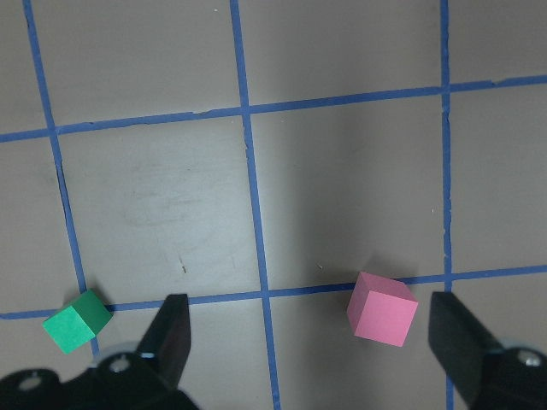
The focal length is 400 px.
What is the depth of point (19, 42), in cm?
46.0
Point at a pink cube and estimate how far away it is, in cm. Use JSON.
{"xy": [382, 308], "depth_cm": 45.6}
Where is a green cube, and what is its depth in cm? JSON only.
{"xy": [78, 320], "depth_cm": 47.3}
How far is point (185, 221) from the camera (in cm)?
50.0
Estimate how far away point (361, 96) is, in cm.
46.8
